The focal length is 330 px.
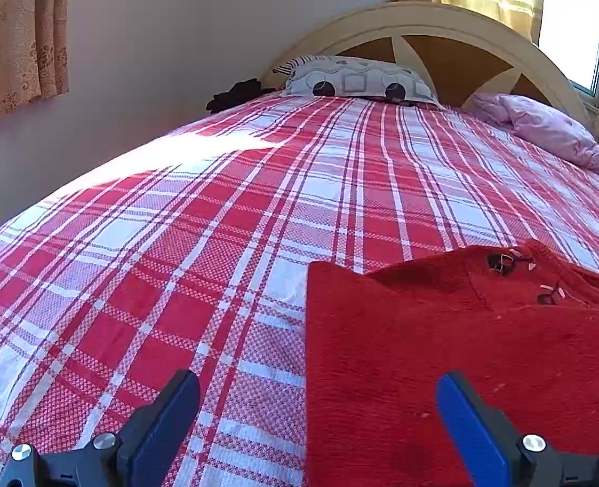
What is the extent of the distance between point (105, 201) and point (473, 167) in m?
0.60

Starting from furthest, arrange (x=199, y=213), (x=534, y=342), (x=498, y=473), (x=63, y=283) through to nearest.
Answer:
(x=199, y=213)
(x=63, y=283)
(x=534, y=342)
(x=498, y=473)

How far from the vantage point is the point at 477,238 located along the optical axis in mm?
292

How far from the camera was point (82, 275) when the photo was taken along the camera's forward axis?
0.21 metres

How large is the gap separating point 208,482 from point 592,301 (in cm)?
33.6

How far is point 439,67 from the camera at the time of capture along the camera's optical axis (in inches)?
53.05

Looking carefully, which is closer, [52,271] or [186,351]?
[186,351]

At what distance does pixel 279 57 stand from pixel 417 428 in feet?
5.92

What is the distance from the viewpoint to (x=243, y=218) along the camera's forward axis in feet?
0.97

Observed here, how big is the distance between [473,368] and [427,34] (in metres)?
1.66

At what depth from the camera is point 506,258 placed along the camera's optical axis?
248 millimetres

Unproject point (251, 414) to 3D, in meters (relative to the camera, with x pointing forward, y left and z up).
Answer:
(0.139, 0.024, -0.080)

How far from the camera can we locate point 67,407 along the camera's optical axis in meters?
0.12

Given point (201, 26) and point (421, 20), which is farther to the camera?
point (201, 26)

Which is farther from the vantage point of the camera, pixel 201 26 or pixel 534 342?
pixel 201 26

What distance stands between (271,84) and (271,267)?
5.207 feet

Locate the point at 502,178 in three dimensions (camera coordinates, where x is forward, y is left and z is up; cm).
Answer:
(52.0, -37.3, 13.2)

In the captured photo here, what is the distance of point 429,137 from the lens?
2.246 ft

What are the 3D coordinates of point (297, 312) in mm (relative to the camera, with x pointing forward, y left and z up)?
(204, 1, -43)

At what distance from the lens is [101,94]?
44.87 inches

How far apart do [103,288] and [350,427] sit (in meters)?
0.18

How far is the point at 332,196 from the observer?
13.83 inches

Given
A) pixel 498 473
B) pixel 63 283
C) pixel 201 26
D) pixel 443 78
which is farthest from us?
pixel 201 26
